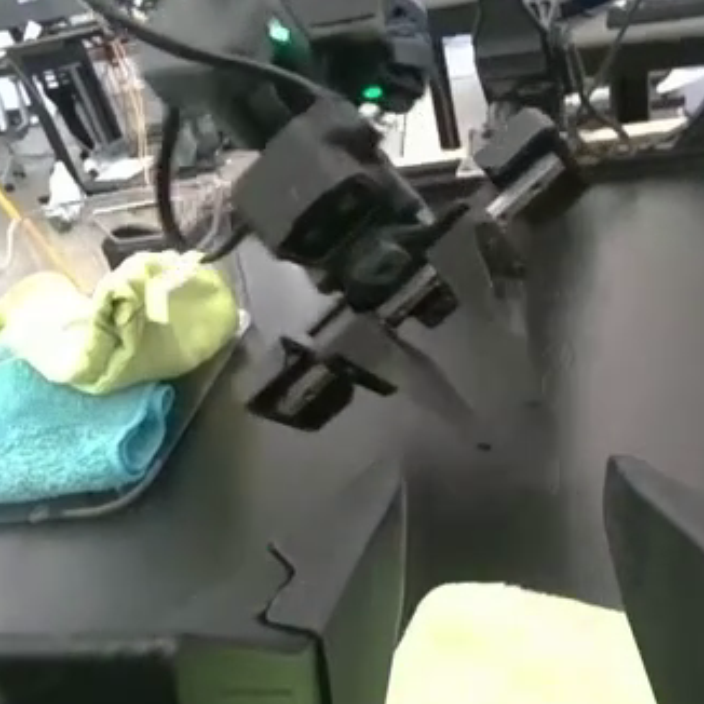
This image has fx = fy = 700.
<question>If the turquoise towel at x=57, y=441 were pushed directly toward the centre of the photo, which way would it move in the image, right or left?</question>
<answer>right</answer>
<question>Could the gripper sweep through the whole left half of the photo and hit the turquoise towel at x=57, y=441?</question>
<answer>yes</answer>
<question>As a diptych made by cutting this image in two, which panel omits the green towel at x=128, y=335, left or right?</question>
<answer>right</answer>
